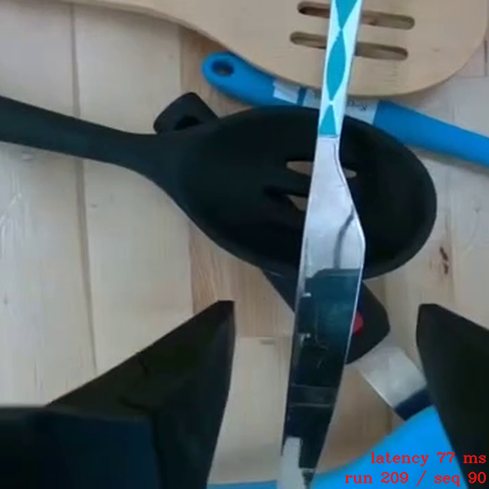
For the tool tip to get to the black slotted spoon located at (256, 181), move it 2 cm to the left, 2 cm up and 5 cm forward.
